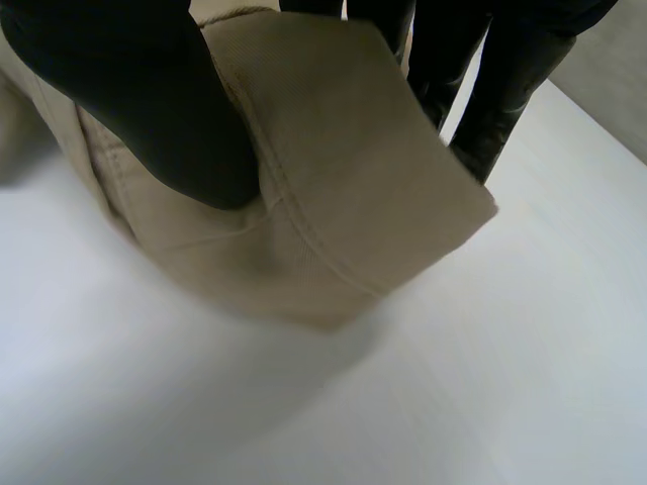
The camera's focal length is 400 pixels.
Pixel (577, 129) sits 52.6 cm from the camera.
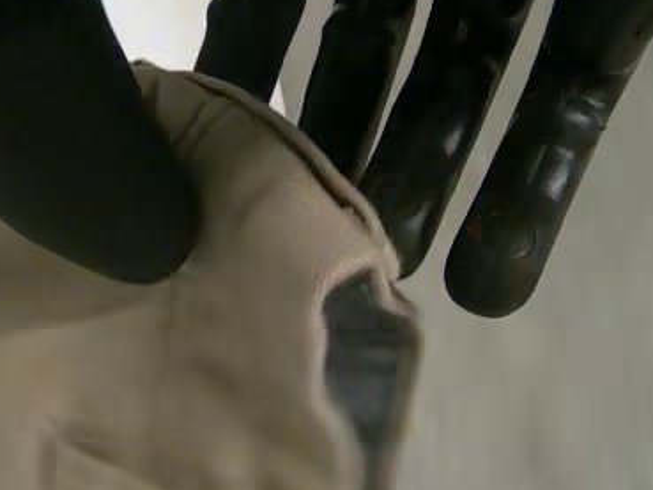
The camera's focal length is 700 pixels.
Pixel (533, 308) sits 57.0 cm from the camera.
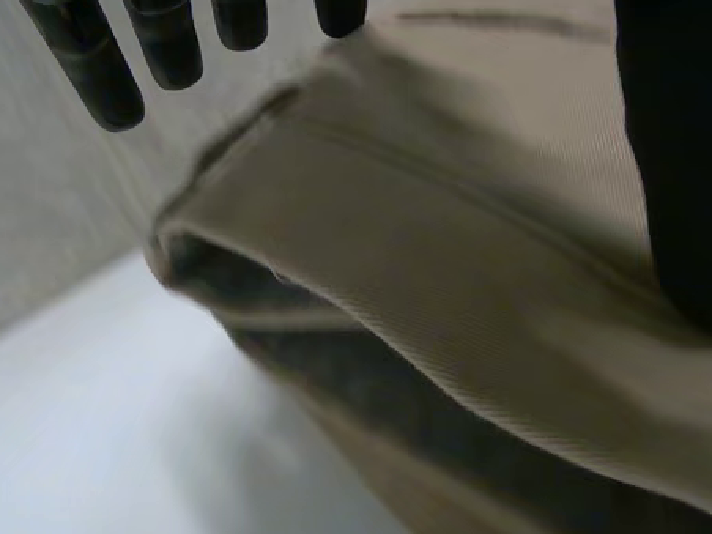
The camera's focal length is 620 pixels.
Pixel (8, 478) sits 38.7 cm from the camera.
